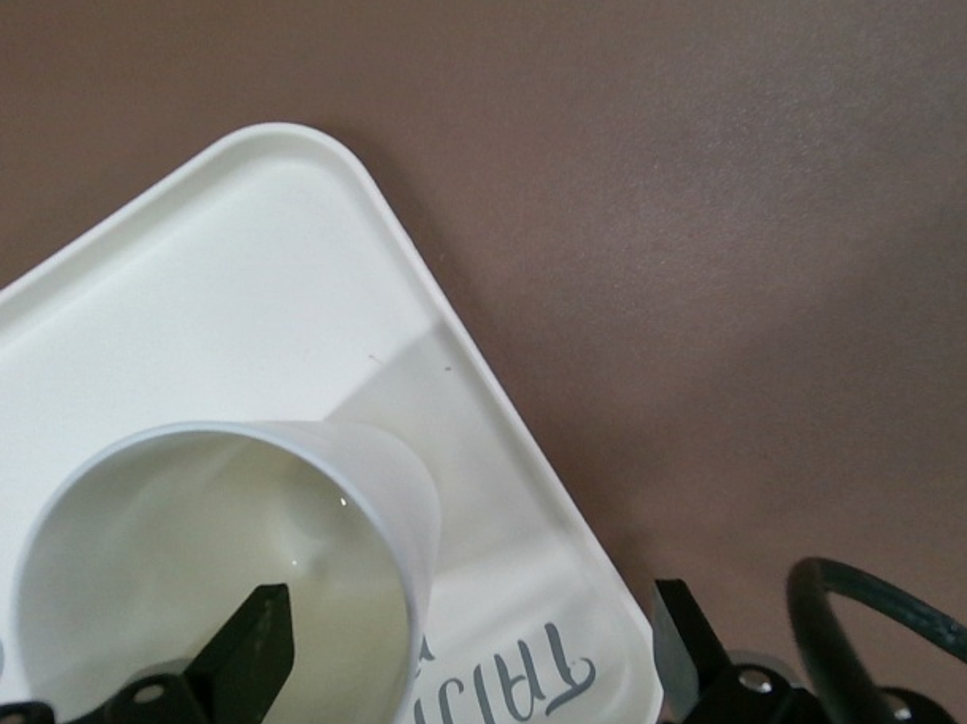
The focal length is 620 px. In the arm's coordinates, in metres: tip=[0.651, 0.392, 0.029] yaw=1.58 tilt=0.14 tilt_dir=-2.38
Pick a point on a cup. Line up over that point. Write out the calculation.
Cup: pixel (188, 515)
Spot straight below the gripper: (485, 556)
Gap right in the picture ≈ -0.071 m
Gap up in the picture ≈ 0.024 m
Picture right, in the arm's axes = (cos(yaw), sin(yaw)) = (cos(1.58), sin(1.58)) = (-0.009, 1.000)
Picture up, in the arm's axes = (-sin(yaw), cos(yaw)) = (-1.000, -0.009)
Move = gap right × picture right + gap up × picture up = -0.071 × (-0.009, 1.000) + 0.024 × (-1.000, -0.009) = (-0.023, -0.071) m
Goal = tip + move = (0.651, 0.392) + (-0.023, -0.071) = (0.628, 0.321) m
Distance to move = √((-0.023)² + (-0.071)²) = 0.075 m
Lined up before moving (within 0.02 m)? 0.075 ≥ 0.02, so no
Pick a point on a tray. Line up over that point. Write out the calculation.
Tray: pixel (259, 286)
Spot straight below the gripper: (485, 556)
Gap right in the picture ≈ -0.070 m
Gap up in the picture ≈ 0.087 m
Picture right, in the arm's axes = (cos(yaw), sin(yaw)) = (cos(1.58), sin(1.58)) = (-0.009, 1.000)
Picture up, in the arm's axes = (-sin(yaw), cos(yaw)) = (-1.000, -0.009)
Move = gap right × picture right + gap up × picture up = -0.070 × (-0.009, 1.000) + 0.087 × (-1.000, -0.009) = (-0.086, -0.071) m
Goal = tip + move = (0.651, 0.392) + (-0.086, -0.071) = (0.565, 0.321) m
Distance to move = √((-0.086)² + (-0.071)²) = 0.112 m
Lined up before moving (within 0.02 m)? 0.112 ≥ 0.02, so no
